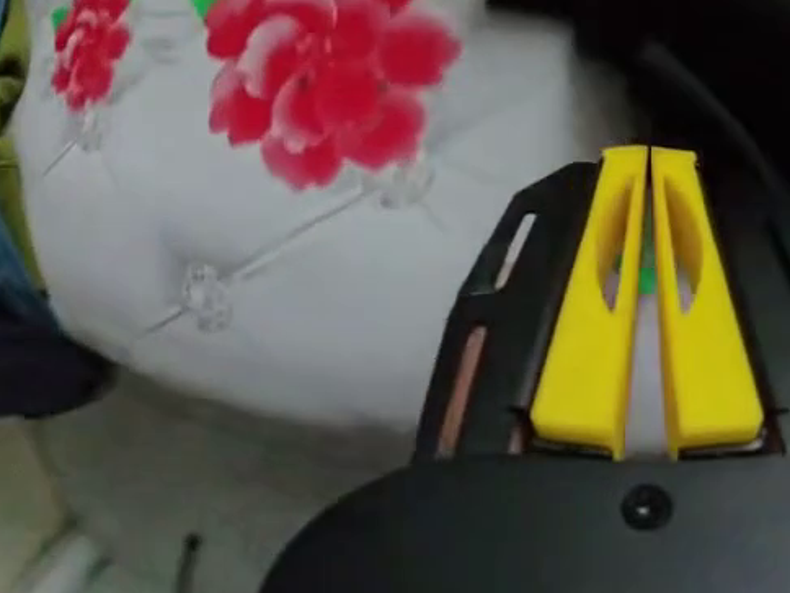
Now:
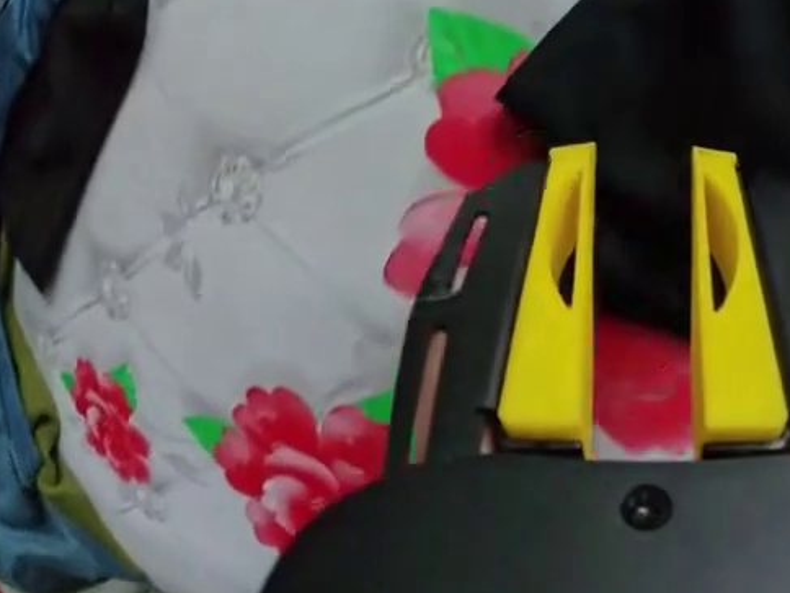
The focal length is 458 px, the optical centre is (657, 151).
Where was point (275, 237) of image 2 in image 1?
out of view
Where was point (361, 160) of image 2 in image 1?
out of view
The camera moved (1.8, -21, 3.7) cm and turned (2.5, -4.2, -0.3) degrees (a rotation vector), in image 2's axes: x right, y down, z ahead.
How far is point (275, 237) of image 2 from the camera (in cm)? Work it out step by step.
In image 1: out of view, so can't triangulate
Estimated depth ~ 15.4 cm
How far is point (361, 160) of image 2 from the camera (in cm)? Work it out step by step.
In image 1: out of view, so can't triangulate
Estimated depth ~ 16.7 cm
